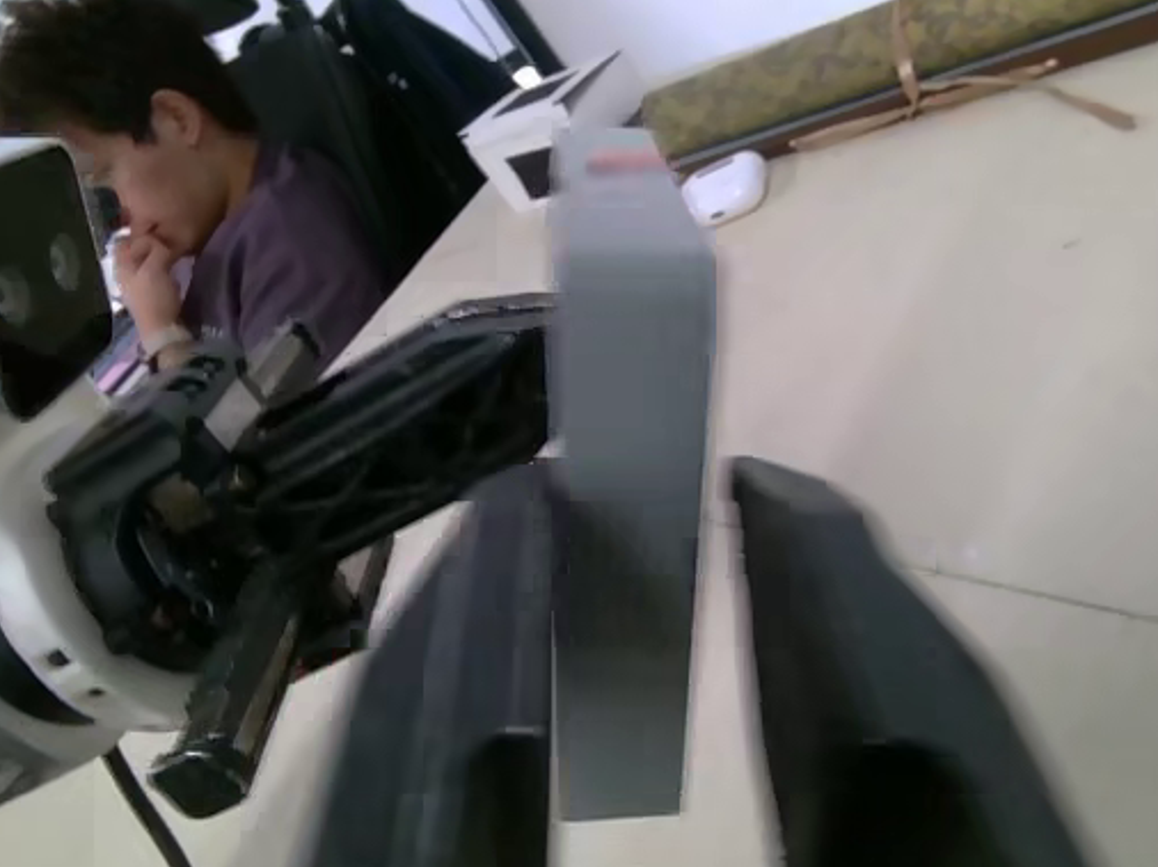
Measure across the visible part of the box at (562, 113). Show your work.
Actual span ≈ 14.1 cm
Endpoints: (488, 179), (626, 59)
Apparent span = √((626 − 488)² + (179 − 59)²) = 183 px
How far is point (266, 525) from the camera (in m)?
0.153
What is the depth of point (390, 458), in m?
0.148
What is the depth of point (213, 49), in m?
0.912
